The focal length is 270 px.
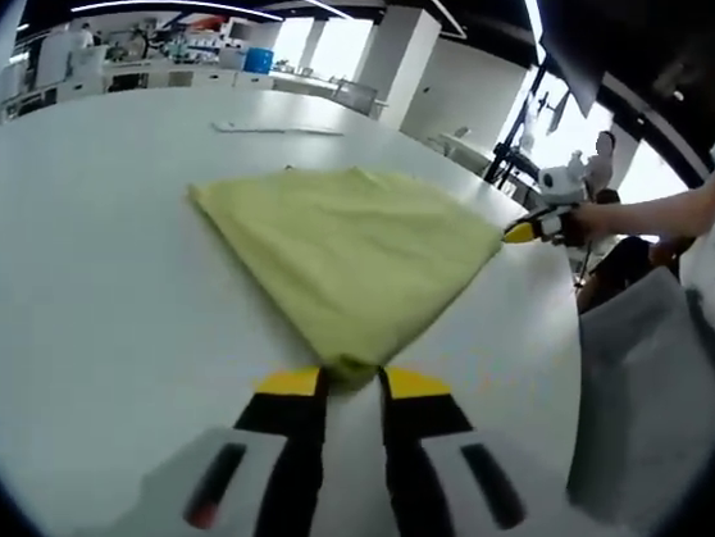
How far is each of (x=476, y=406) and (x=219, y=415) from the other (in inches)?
5.69

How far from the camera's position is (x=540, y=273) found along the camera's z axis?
0.35 m

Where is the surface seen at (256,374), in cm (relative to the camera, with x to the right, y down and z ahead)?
(-4.9, 5.2, 11.8)

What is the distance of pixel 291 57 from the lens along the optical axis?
490.4 centimetres

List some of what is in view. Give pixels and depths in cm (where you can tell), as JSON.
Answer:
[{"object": "wide white table", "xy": [83, 289]}, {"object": "yellow garment", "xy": [346, 251], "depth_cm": 21.5}]

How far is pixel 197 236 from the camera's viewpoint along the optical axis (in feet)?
0.56

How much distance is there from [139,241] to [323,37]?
22.475ft

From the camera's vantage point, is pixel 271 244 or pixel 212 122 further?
pixel 212 122

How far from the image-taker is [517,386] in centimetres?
16.6

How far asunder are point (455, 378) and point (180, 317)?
0.554 ft

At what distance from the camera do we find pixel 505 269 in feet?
1.02

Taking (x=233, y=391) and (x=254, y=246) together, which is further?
(x=254, y=246)

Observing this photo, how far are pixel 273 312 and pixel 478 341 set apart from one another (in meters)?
0.15

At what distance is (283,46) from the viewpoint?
16.031 feet

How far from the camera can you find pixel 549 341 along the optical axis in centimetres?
22.4

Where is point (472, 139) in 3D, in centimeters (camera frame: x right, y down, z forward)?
(213.2, -234.8, 424.9)

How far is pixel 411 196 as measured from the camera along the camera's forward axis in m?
0.36

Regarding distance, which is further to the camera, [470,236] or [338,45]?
[338,45]
